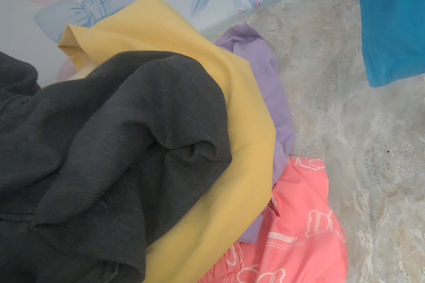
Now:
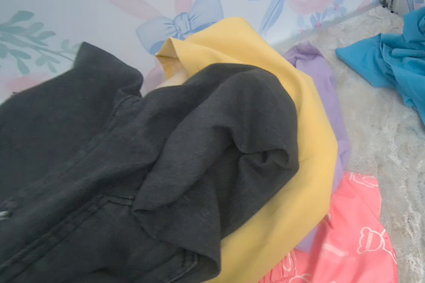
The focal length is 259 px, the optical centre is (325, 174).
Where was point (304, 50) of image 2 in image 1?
[242, 32]
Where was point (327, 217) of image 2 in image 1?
[272, 205]
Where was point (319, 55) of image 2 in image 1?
[258, 37]
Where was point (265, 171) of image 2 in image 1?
[195, 165]
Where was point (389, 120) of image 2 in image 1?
[335, 100]
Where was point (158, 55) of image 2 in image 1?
[61, 46]
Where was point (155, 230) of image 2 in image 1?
[67, 244]
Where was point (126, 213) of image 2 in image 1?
[25, 230]
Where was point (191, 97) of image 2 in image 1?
[97, 92]
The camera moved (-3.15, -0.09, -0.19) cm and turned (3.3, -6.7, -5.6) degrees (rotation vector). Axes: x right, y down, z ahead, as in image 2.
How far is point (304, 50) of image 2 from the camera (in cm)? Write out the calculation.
Match in image 1: (242, 32)
Lens distortion: small, but non-square pixels can throw off triangulation
Depth ≈ 48.8 cm
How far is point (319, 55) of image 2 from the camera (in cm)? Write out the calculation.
Match in image 1: (258, 37)
Lens distortion: small, but non-square pixels can throw off triangulation
Depth ≈ 48.9 cm
